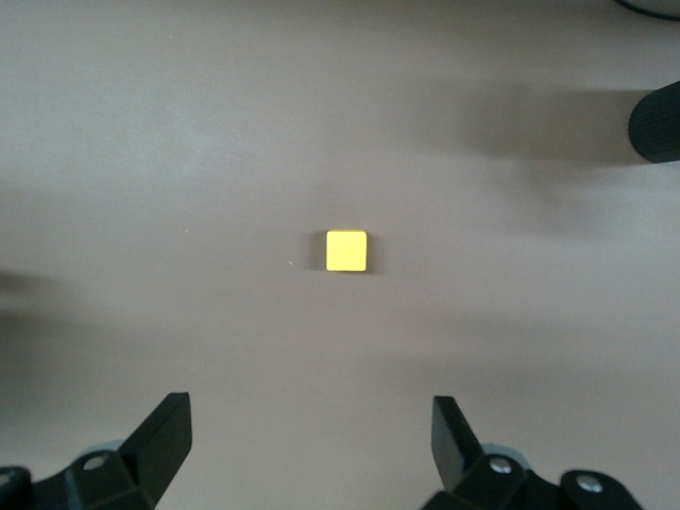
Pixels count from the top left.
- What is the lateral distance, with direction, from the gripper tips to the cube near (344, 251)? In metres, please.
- Should be 0.017 m to the right.
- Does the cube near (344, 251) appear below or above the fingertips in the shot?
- The cube near (344, 251) appears above the fingertips in the shot.
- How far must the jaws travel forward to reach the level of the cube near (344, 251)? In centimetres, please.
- About 35.9 cm, forward only.
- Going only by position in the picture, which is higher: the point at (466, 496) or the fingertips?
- In the picture, the fingertips appear higher than the point at (466, 496).
